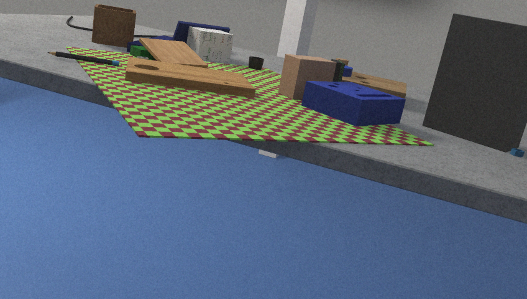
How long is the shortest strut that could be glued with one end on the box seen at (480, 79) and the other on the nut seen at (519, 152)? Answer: About 0.6 centimeters
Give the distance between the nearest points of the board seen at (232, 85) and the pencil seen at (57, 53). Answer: About 1.3 centimeters
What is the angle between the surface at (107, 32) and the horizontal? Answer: About 90 deg
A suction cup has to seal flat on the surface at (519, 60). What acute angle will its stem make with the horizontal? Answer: About 0 deg
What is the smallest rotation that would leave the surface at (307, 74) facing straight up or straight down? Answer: About 90 deg
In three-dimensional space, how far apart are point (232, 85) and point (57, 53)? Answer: About 28.9 centimeters
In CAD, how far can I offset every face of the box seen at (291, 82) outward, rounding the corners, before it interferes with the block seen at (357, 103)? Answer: About 2.4 centimeters
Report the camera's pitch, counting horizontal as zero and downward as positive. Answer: About 17 deg
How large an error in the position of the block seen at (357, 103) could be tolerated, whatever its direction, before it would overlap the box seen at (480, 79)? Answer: About 5.3 centimeters
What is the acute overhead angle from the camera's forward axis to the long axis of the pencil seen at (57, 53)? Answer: About 80 deg
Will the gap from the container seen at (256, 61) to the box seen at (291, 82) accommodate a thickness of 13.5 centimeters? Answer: Yes
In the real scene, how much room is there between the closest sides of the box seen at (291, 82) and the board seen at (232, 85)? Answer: About 5.5 centimeters
